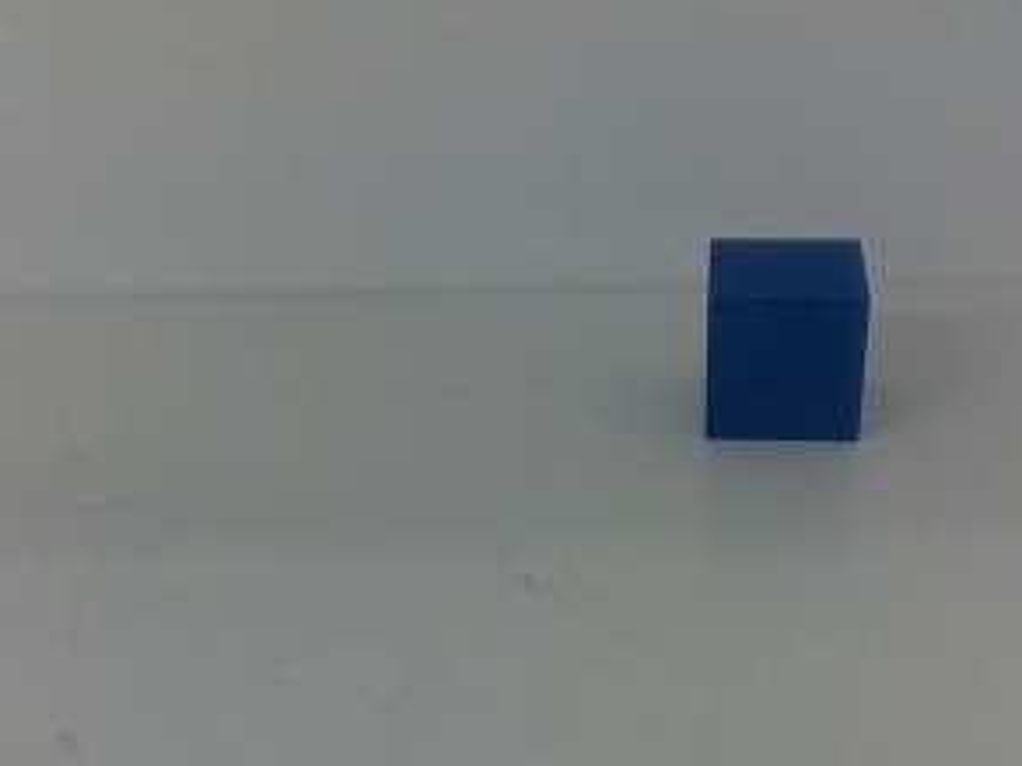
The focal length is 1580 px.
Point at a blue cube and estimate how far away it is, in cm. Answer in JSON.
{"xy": [789, 292], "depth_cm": 48.9}
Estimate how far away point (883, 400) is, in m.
0.546
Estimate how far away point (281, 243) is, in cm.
64.0
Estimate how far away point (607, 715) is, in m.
0.391
